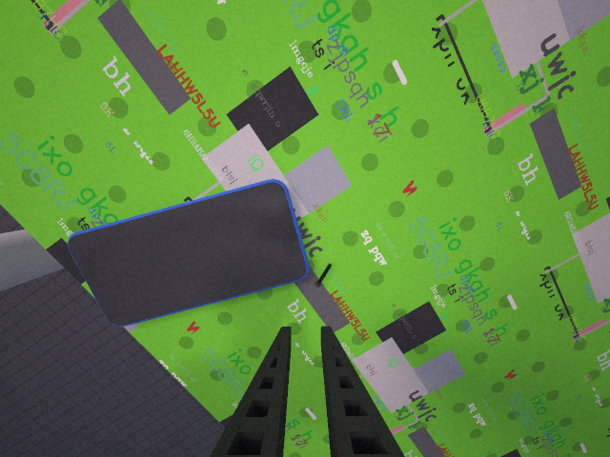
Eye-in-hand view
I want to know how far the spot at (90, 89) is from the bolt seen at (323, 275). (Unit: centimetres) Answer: approx 19.8 cm
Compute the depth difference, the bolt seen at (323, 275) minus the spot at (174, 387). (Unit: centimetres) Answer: Estimated -82.8 cm.
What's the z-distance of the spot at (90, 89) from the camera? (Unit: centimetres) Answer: Somewhere near 13.4 cm.
